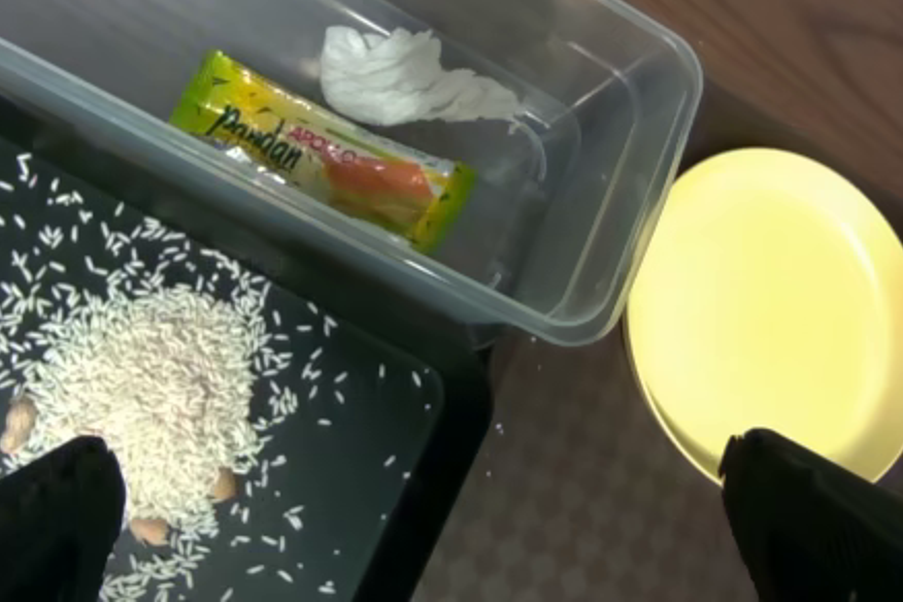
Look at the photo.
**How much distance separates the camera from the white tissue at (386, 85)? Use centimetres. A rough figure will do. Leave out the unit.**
30

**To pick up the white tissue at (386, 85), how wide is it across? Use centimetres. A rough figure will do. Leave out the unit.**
4

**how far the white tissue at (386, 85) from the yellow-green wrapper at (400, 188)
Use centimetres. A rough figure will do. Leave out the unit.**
5

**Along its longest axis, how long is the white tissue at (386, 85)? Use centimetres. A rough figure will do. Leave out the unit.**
8

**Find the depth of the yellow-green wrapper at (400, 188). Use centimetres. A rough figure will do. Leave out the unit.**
31

